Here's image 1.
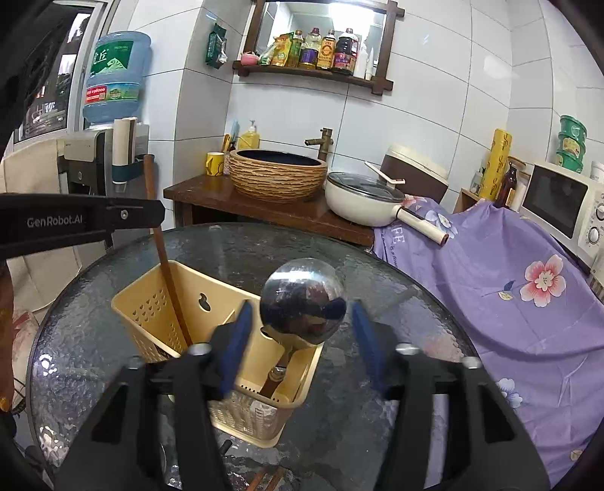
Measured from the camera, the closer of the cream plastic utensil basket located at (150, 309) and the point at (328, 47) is the cream plastic utensil basket located at (150, 309).
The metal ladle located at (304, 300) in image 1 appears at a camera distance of 11.1 cm.
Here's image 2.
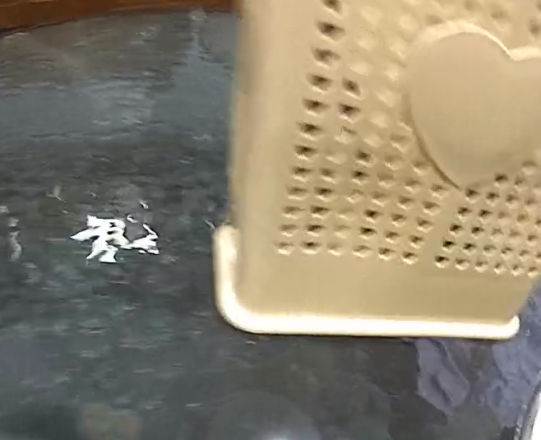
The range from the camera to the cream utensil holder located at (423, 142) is 14.1 cm.
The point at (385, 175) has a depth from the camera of 15.2 cm.
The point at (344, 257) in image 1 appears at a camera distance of 56.1 cm.
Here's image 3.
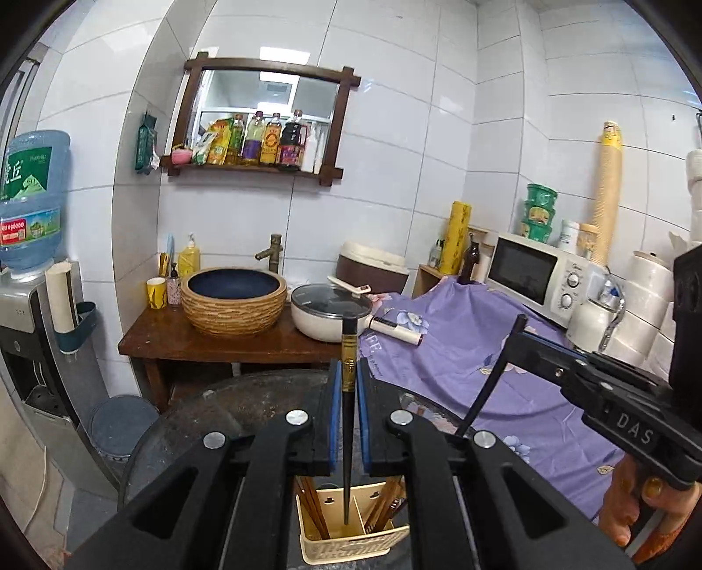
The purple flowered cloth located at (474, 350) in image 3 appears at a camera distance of 88.9 cm.
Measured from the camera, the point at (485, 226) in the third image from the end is 69.4 cm away.
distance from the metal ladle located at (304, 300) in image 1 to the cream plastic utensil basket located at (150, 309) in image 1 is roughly 13.9 cm
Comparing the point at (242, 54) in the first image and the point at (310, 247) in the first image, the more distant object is the point at (242, 54) in the first image.
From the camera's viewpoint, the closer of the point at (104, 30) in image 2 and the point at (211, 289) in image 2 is the point at (211, 289) in image 2.
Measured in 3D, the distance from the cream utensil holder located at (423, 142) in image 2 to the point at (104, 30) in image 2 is 45.5 cm.
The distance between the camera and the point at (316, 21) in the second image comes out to 11.7 cm.
